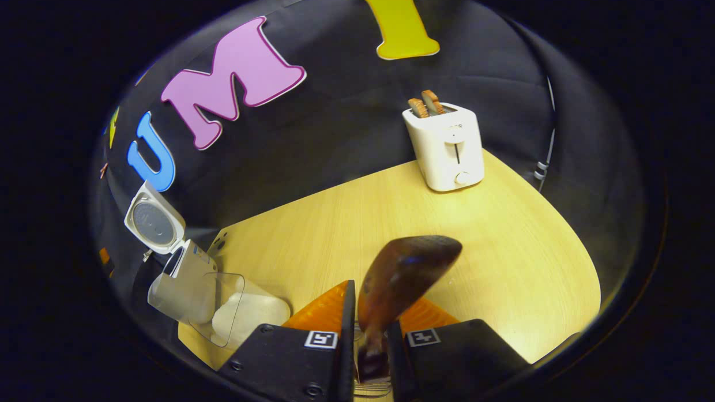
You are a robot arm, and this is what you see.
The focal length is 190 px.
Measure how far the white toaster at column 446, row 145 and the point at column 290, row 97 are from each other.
33.2 cm.

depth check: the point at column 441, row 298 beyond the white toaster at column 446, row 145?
Nope.

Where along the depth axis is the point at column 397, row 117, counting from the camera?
40.1 cm.

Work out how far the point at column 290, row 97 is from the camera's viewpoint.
32.4 cm.

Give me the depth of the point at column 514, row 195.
24.1 cm.

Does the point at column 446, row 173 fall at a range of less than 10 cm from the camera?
Nope.

